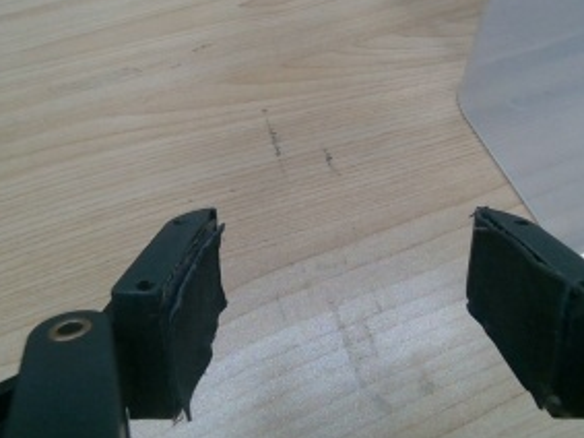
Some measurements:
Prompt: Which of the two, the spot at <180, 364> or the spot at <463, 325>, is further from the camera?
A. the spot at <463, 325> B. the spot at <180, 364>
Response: A. the spot at <463, 325>

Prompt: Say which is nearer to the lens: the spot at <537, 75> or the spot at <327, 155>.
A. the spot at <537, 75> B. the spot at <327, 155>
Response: A. the spot at <537, 75>

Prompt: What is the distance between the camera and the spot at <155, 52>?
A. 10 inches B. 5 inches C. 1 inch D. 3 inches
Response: A. 10 inches

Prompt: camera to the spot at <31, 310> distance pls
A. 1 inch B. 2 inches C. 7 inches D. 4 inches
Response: C. 7 inches

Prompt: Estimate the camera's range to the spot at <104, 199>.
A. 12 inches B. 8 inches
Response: B. 8 inches

